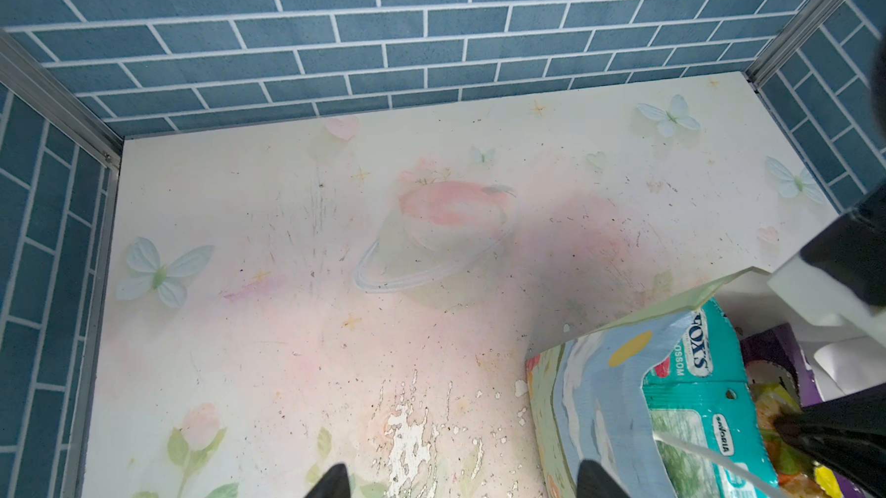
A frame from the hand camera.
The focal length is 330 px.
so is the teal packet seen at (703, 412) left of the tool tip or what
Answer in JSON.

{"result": false}

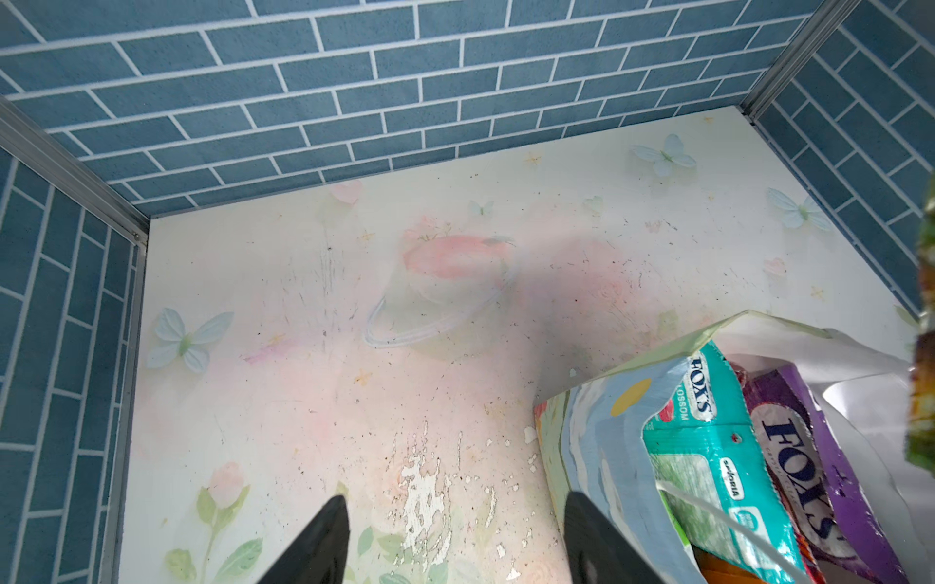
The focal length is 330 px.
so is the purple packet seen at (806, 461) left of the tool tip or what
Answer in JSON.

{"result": false}

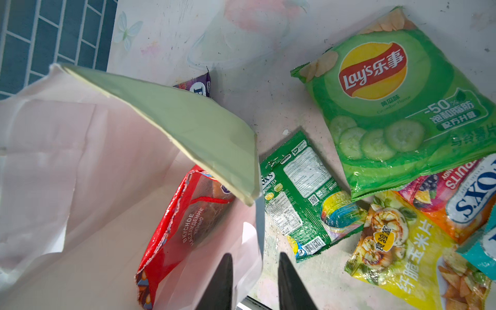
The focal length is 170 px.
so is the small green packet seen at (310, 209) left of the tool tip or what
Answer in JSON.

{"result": false}

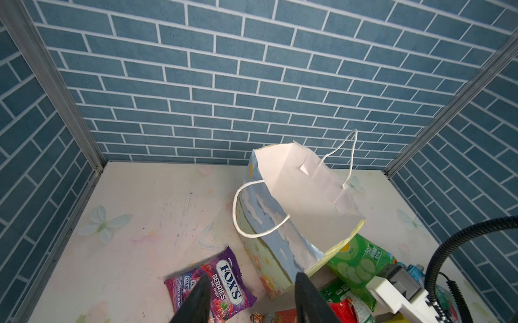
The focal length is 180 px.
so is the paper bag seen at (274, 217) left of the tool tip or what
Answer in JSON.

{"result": false}

